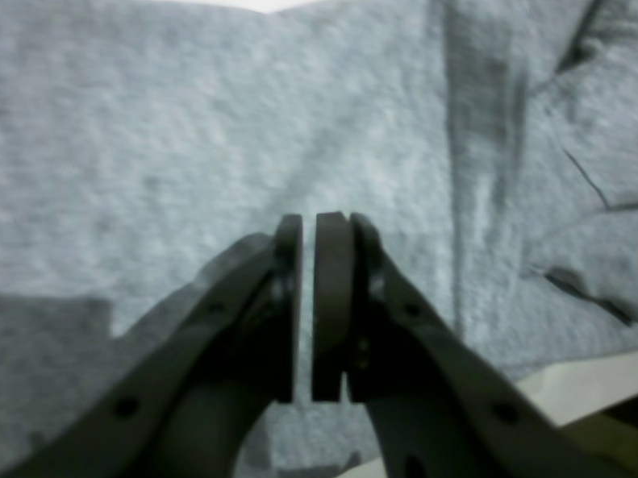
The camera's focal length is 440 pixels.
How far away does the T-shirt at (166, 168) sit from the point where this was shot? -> about 14.3 centimeters
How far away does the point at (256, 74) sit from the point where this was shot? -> about 14.7 centimeters
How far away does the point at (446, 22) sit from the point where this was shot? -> about 16.0 centimeters
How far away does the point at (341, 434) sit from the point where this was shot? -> about 17.6 centimeters
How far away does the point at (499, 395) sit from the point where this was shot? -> about 6.3 centimeters
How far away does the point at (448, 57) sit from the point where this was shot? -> about 16.1 centimeters
